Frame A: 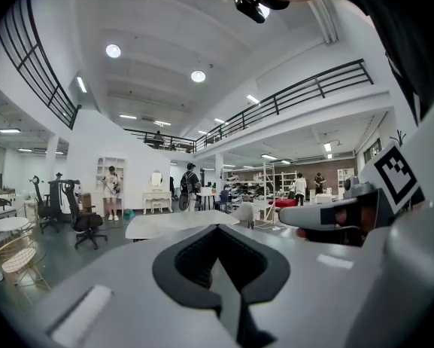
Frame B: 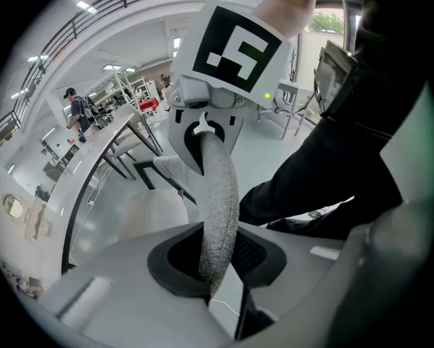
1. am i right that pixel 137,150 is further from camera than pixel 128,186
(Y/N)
Y
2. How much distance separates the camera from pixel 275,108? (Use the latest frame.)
1.51 meters
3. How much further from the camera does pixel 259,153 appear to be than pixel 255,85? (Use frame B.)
1.07 meters
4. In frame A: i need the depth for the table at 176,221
1.13 meters
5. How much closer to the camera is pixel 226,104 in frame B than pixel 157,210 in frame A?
3.56 meters
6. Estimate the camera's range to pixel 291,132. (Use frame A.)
2.25 meters
